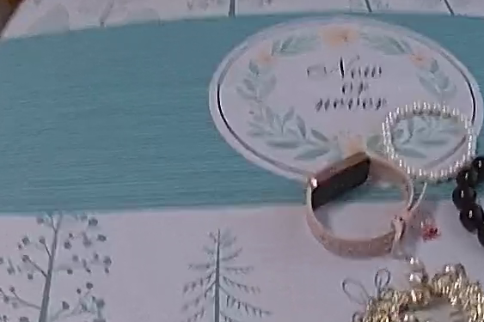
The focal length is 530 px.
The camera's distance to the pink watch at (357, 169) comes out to 30.9 centimetres.
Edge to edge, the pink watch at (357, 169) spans 6.0 centimetres.
